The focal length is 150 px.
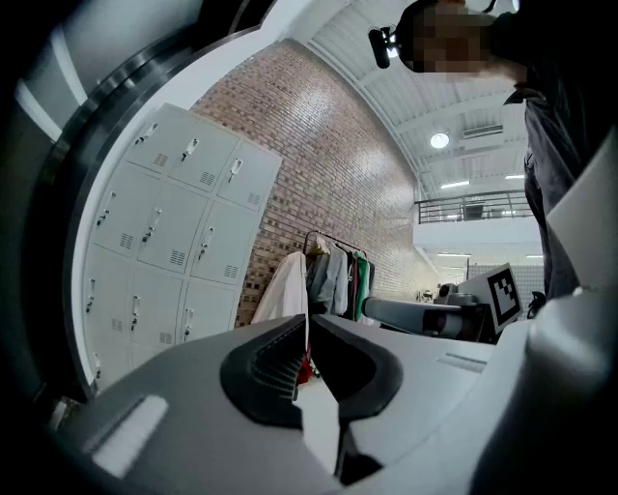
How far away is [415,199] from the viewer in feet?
13.382

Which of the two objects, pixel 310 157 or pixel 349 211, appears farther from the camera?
pixel 349 211

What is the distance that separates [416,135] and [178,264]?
5728 mm

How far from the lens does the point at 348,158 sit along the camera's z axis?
6.526ft

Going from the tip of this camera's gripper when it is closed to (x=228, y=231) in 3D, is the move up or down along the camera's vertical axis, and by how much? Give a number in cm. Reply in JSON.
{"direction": "up", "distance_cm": 13.8}

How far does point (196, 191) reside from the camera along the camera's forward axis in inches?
24.76

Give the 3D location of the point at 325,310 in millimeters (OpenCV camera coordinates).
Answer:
(147, 574, 1238)

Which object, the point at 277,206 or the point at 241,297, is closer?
the point at 241,297

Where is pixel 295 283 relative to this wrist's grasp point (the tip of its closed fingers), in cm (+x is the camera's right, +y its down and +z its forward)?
(-11.5, 23.8, 101.4)

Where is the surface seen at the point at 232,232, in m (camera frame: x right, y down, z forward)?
(-0.433, -0.080, 0.760)

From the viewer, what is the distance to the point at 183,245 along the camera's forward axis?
1.987 feet

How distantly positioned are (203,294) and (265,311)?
0.530 m

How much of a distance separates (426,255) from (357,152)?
4958mm

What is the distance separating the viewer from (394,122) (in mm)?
3016

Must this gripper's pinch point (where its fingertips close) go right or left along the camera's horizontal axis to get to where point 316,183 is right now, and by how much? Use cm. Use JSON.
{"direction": "right", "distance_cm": 7.1}

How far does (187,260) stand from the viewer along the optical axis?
618 mm

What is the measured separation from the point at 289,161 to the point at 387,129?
144.41 inches

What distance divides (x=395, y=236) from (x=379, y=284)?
3.893ft

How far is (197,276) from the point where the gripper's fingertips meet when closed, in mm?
807

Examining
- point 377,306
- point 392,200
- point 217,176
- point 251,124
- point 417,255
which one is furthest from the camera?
point 417,255

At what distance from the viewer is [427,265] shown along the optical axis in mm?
5430

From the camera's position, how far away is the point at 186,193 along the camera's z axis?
1.968ft

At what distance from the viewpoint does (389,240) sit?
2814 mm

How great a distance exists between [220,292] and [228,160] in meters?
0.757

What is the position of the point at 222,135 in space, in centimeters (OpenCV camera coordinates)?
(-52.3, -66.8, 67.5)

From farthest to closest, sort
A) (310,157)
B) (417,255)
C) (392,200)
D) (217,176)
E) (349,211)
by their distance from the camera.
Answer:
(417,255), (392,200), (349,211), (310,157), (217,176)

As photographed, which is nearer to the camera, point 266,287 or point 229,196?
point 229,196
